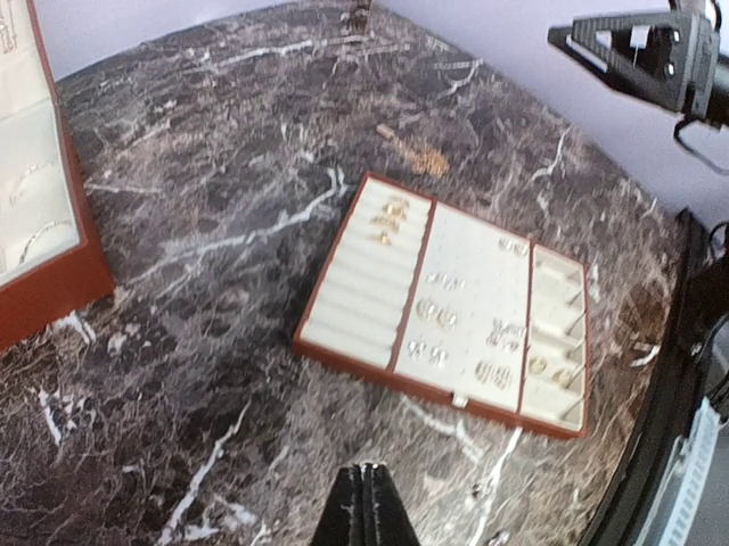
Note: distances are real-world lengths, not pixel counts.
**Work out how far point column 598, row 463 is from point column 171, row 269.**
14.0 inches

**the depth at point column 489, row 67?**
20.7 inches

**depth from camera for point column 171, row 269**
10.2 inches

**From where this photo was taken, how far away is point column 547, row 458?**
9.3 inches

**How far do you reckon point column 489, row 67 is from point column 117, row 190?**
21.2 inches

**how far away is point column 114, row 246 from the camera in this shot**
10.1 inches

